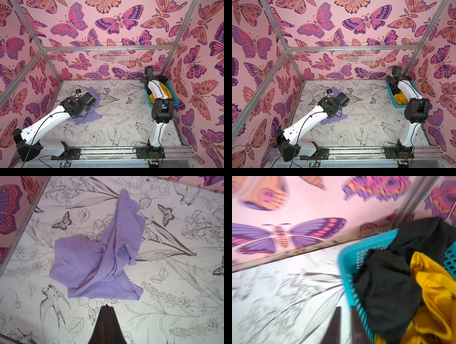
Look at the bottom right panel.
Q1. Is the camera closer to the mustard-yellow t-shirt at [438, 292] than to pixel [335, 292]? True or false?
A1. true

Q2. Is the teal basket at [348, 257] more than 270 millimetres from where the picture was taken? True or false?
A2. false

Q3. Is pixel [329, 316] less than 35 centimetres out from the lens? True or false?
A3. true

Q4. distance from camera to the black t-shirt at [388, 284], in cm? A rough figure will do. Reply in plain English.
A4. The camera is separated from the black t-shirt at [388, 284] by 19 centimetres.

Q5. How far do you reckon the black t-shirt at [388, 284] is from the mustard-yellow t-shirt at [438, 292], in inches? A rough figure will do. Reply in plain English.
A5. As the crow flies, the black t-shirt at [388, 284] to the mustard-yellow t-shirt at [438, 292] is 4 inches.

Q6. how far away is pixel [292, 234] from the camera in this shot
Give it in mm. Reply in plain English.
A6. Along the camera's viewing axis, pixel [292, 234] is 287 millimetres out.

